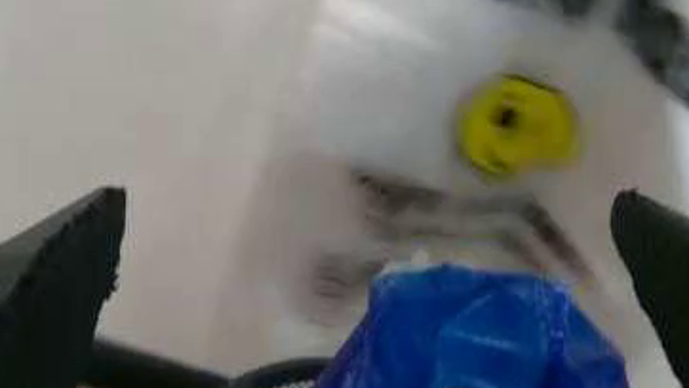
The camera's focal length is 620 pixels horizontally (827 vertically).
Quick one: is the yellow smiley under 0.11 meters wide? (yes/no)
yes

